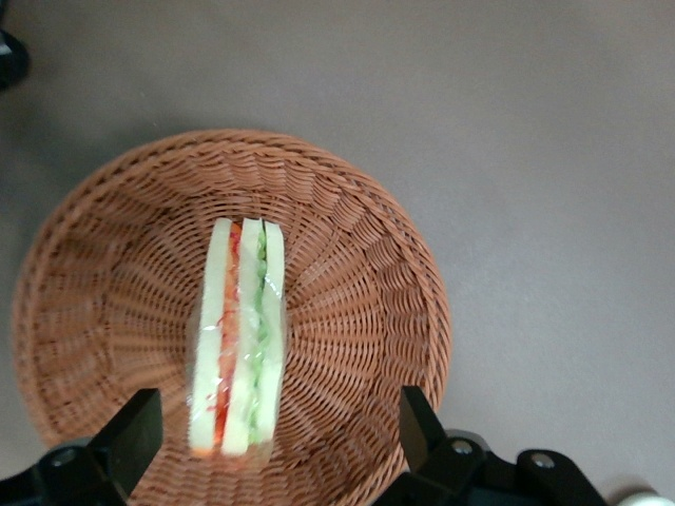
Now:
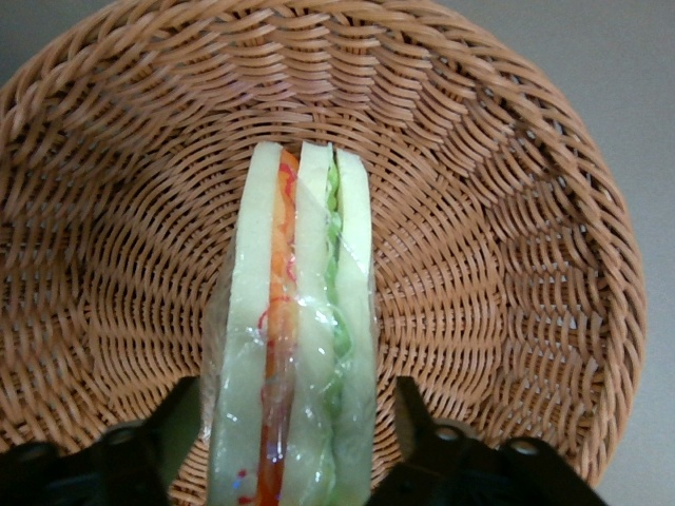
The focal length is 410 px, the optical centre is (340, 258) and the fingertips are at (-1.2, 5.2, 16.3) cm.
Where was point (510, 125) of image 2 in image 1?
[362, 207]
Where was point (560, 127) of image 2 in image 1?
[390, 209]
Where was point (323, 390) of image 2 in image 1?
[252, 359]
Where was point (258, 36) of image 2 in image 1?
[215, 161]
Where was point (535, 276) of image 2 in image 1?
[396, 293]
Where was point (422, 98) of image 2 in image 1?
[315, 190]
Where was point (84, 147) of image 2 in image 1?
[110, 224]
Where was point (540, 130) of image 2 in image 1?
[376, 211]
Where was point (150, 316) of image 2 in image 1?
[150, 329]
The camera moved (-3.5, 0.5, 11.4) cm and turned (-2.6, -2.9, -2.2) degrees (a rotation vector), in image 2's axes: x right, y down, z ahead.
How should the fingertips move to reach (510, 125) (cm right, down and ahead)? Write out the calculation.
Same point in image 1: (362, 207)
Lens distortion: small
Without the rotation = (362, 207) rotated by (2.6, 2.9, 2.2) degrees = (385, 189)
Shift in x = 385 - 510 = -125 px
Pixels from centre = 385 - 340 = 45 px
Depth = (focal length × move right - pixels from centre × move ahead) / shift = (410 × (-3.5) - 45 × 11.4) / (-125) = (-1435 - 513) / (-125) = -1948 / (-125) = 15.6 cm
Right of the camera = (x - centre x) × depth / focal length = (510 - 340) × 15.6 / 410 = 6.5 cm
Down from the camera = (y - centre y) × depth / focal length = (125 - 258) × 15.6 / 410 = -5.1 cm
From the fingertips = (right, down, depth) - fingertips = (6.5, -5.1, 15.6) - (-1.2, 5.2, 16.3) = (7.7, -10.3, -0.7) cm
Between the fingers? no
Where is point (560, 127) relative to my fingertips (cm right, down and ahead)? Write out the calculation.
Same point in image 1: (390, 209)
Lens distortion: small
Without the rotation = (390, 209) rotated by (2.6, 2.9, 2.2) degrees = (414, 192)
Shift in x = 414 - 560 = -146 px
Pixels from centre = 414 - 340 = 74 px
Depth = (focal length × move right - pixels from centre × move ahead) / shift = (410 × (-3.5) - 74 × 11.4) / (-146) = (-1435 - 843.6) / (-146) = -2278.6 / (-146) = 15.6 cm
Right of the camera = (x - centre x) × depth / focal length = (560 - 340) × 15.6 / 410 = 8.4 cm
Down from the camera = (y - centre y) × depth / focal length = (127 - 258) × 15.6 / 410 = -5.0 cm
From the fingertips = (right, down, depth) - fingertips = (8.4, -5.0, 15.6) - (-1.2, 5.2, 16.3) = (9.6, -10.2, -0.7) cm
Between the fingers? no
